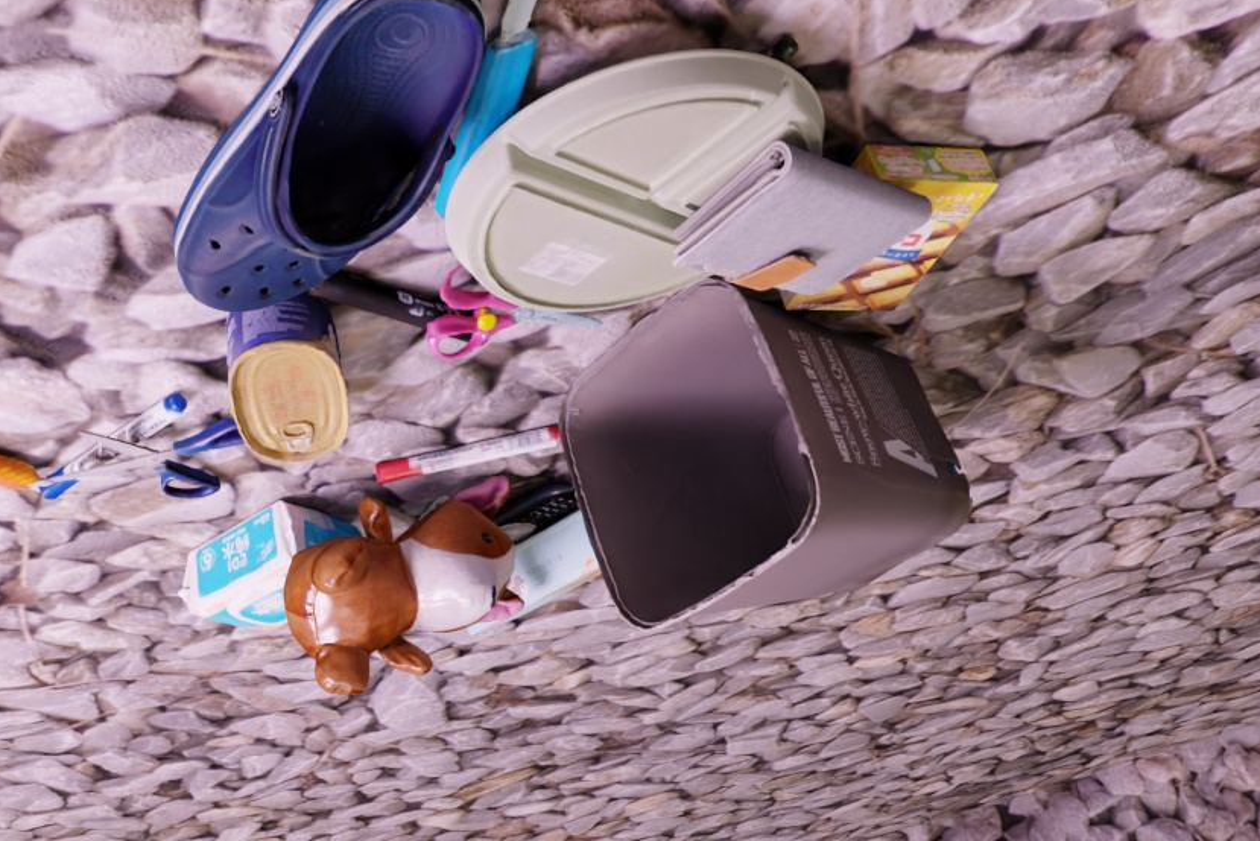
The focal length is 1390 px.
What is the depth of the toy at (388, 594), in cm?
106.5
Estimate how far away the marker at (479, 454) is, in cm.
106.9
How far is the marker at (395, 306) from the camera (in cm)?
89.0
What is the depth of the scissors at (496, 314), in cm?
90.7
